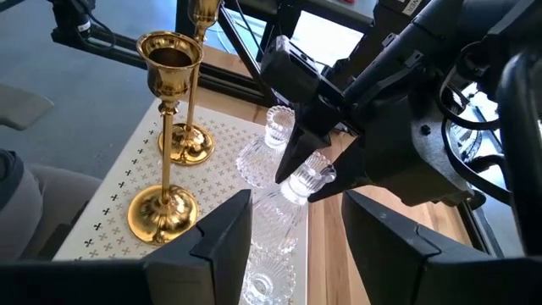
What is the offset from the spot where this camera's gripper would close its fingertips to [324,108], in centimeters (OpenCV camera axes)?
(2.3, -4.9, 7.8)

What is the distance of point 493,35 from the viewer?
0.346ft

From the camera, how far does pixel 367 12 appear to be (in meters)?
0.982

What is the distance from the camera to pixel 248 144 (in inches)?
15.02

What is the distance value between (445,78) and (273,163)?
23.3 centimetres

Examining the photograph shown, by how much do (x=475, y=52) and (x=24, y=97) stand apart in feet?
2.674

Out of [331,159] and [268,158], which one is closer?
[268,158]

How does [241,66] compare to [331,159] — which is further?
[241,66]

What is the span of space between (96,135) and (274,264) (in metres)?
1.331

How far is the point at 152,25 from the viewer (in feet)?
6.175

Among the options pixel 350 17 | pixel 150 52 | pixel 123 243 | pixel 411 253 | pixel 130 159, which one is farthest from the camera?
pixel 350 17

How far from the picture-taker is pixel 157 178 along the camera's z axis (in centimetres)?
30.6

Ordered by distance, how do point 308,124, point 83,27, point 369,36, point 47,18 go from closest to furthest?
1. point 308,124
2. point 369,36
3. point 83,27
4. point 47,18

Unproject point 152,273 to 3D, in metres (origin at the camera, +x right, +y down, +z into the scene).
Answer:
(-0.015, 0.015, 0.034)

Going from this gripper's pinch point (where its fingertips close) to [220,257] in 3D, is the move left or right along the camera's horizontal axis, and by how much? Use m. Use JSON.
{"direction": "left", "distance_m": 0.023}

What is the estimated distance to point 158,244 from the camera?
10.28 inches

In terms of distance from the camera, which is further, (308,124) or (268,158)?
(268,158)

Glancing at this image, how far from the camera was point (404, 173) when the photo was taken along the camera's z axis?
143 millimetres

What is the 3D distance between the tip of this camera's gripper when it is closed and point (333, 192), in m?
0.144

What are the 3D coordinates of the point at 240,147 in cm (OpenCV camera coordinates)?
(-4.8, -0.8, 37.6)

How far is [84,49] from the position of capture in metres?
0.620

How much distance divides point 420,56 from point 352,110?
5.2cm

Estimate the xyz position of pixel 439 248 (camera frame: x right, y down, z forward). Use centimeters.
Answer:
(3.7, 2.2, 6.2)

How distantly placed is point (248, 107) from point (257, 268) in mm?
463

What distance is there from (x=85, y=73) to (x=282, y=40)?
1.748m

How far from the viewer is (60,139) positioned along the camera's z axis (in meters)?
1.226

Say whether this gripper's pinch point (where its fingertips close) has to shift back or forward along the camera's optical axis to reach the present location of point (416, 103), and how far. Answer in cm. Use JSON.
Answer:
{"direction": "forward", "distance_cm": 4.2}
